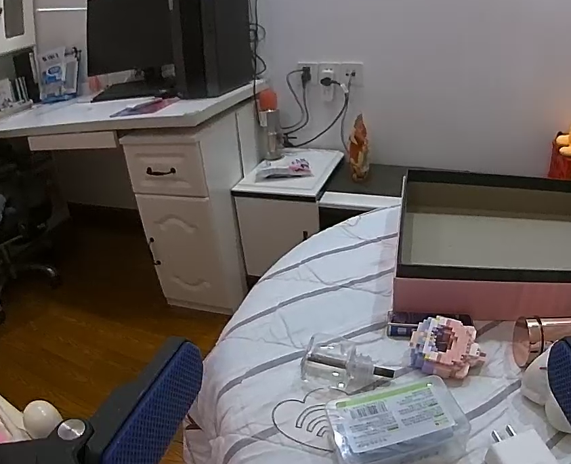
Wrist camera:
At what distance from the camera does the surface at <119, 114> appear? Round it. Approximately 128 centimeters.
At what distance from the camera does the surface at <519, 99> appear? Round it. Approximately 126 centimeters.
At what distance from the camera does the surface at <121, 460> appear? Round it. Approximately 7 centimeters.
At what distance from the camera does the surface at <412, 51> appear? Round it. Approximately 133 centimeters.
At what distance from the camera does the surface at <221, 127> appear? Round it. Approximately 128 centimeters.
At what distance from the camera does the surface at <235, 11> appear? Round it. Approximately 131 centimeters.
